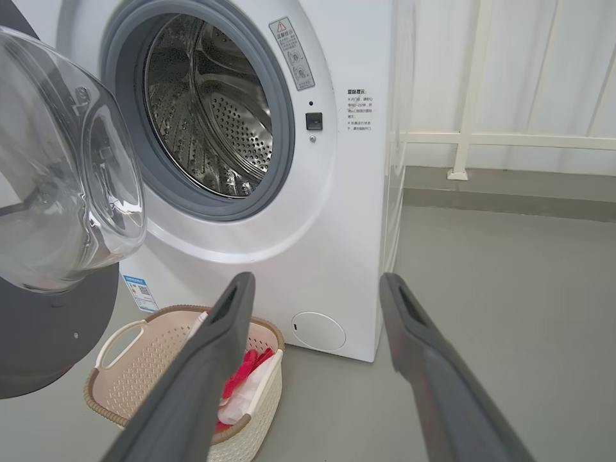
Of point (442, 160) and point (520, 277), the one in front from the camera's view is point (520, 277).
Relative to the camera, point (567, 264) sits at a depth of 85 centimetres.
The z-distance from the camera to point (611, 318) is 67 centimetres.
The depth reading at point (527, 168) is 126 centimetres.
